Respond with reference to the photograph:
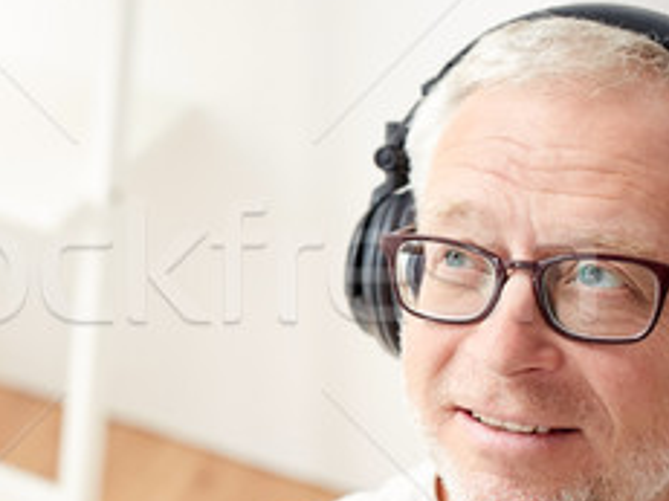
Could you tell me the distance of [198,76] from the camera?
193 centimetres

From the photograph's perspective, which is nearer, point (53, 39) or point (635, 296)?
point (635, 296)

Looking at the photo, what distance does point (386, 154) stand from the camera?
0.98 metres

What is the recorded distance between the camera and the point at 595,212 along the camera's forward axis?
2.94 feet

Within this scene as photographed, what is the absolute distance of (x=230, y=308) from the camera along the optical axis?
2.09 metres

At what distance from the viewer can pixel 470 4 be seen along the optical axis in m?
1.78

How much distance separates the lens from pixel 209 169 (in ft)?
6.48

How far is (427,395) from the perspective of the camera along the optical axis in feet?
3.02

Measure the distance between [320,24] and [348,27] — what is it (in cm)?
4

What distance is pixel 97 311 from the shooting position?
179 centimetres

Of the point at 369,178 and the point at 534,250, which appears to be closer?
the point at 534,250

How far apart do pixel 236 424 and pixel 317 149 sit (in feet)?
1.37

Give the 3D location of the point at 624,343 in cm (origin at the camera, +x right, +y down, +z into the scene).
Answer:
(17, 5, 91)

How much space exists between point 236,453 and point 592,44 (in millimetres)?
1255

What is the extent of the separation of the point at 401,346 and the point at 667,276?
17 cm

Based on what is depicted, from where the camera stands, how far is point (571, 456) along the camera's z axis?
2.96 feet

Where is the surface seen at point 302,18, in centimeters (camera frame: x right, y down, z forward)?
(-4, -28, 185)

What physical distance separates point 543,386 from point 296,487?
1089 millimetres

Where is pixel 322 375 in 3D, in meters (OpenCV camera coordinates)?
(-0.02, 0.16, 2.03)

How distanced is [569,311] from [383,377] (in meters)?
1.08

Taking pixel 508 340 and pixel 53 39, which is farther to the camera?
pixel 53 39
